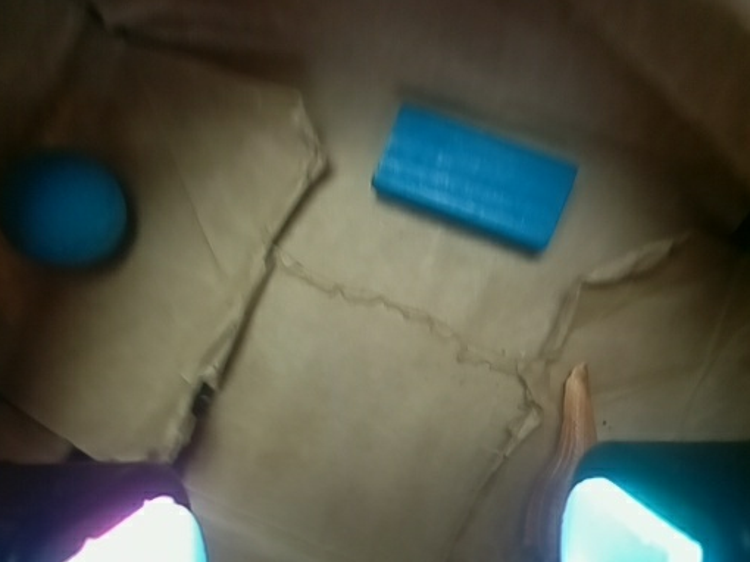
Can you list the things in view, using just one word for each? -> Block, ball, paper, gripper, shell-like
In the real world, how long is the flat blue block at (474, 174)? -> 2.5 inches
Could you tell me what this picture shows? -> A dim view from above of a blue rectangular block, a round blue object and a ridged, tapering orange-brown object on creased brown paper-like material, with two glowing gripper fingertips at the bottom.
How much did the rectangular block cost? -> Can't tell from a photo.
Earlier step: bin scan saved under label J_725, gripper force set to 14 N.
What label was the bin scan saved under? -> J_725
